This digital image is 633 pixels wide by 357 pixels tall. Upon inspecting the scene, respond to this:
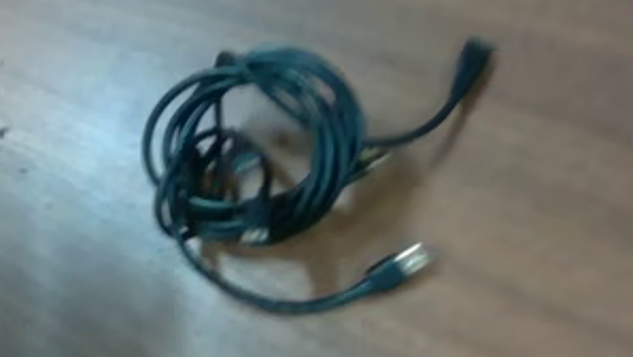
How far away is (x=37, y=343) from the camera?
39.5 cm

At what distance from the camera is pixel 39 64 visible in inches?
19.28

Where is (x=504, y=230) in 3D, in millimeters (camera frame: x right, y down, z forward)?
(96, 27, 382)

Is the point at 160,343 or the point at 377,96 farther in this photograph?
the point at 377,96

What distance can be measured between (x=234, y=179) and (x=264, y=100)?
0.189ft

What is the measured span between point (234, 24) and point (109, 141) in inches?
4.66

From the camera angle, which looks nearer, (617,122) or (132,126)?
(617,122)

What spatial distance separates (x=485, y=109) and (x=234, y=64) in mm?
146

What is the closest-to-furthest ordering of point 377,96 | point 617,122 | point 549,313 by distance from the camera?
point 549,313, point 617,122, point 377,96

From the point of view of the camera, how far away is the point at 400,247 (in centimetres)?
38.7

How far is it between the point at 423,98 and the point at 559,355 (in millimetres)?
158

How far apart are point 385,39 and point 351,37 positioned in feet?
0.07

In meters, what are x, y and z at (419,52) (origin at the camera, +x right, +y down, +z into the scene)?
(0.061, -0.078, 0.438)

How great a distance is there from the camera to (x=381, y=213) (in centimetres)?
39.7

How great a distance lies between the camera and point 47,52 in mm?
494

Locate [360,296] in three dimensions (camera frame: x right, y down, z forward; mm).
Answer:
(22, 63, 378)

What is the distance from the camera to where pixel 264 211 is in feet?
1.21

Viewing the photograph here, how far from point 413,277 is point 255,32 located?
19.7cm

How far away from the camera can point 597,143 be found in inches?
15.54

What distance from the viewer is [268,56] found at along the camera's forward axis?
38.0cm

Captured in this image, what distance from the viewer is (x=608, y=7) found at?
42.9 cm

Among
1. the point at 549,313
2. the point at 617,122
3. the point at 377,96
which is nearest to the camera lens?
the point at 549,313
